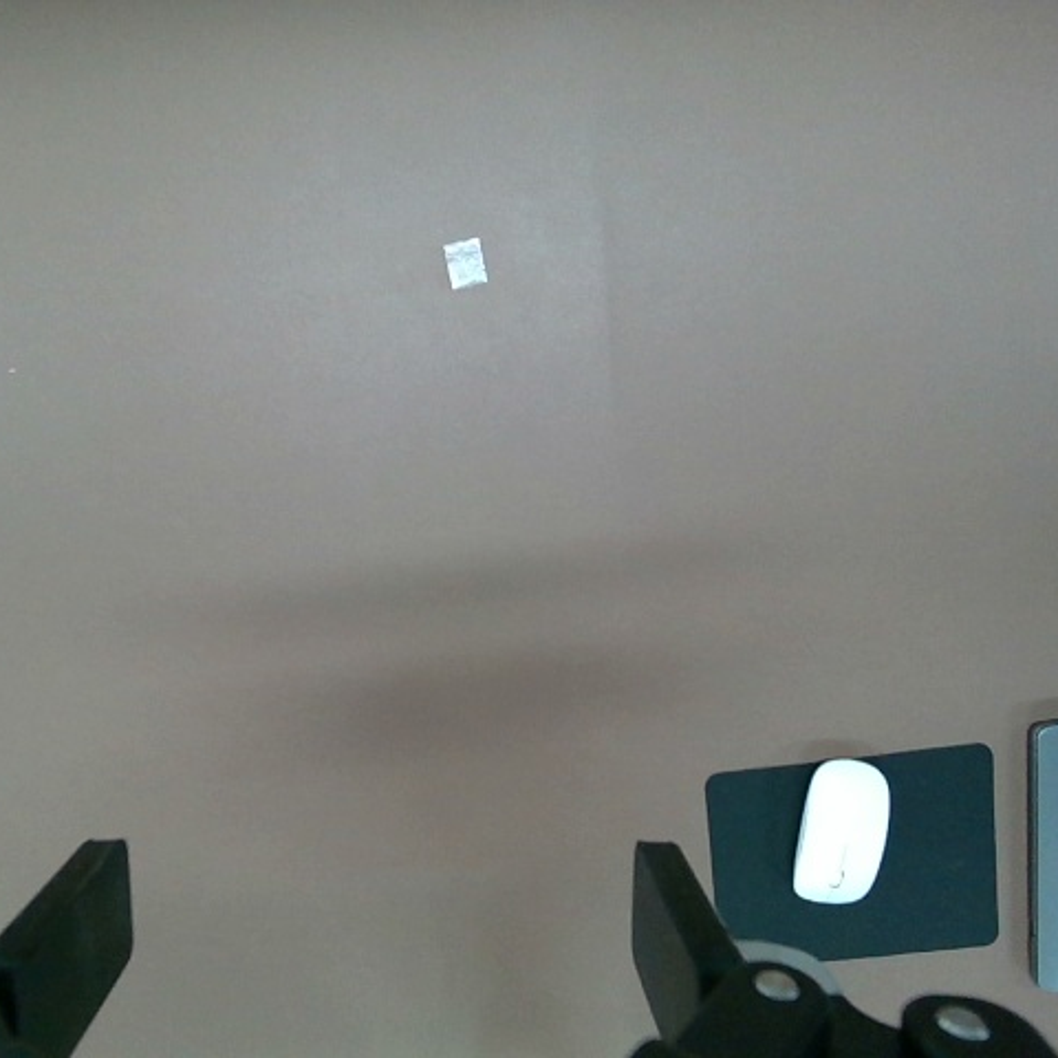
How far should the jaws open to grab the mouse? Give it in inches. Leave out the unit.
2.4
Range to the mouse? Give it in inches. Leave out the unit.
24.5
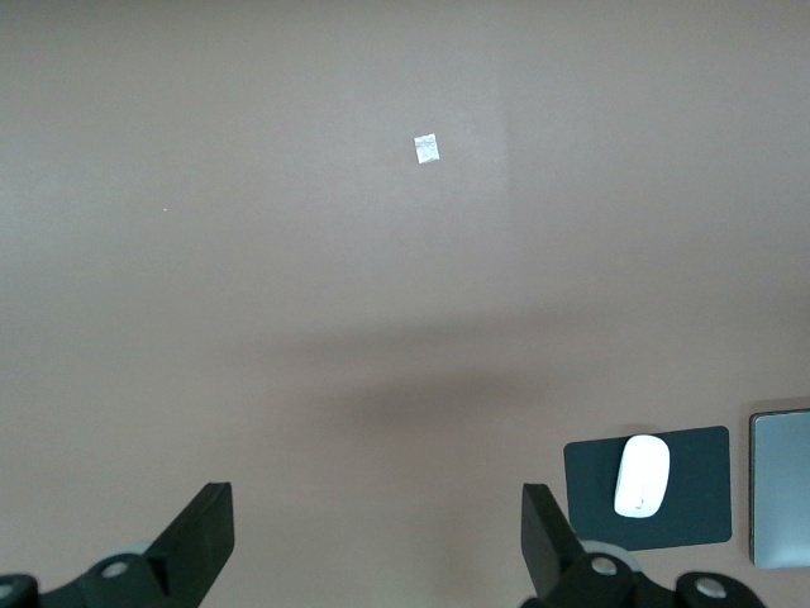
Range to the small white tag? Give it in inches. Leave out the unit.
22.3
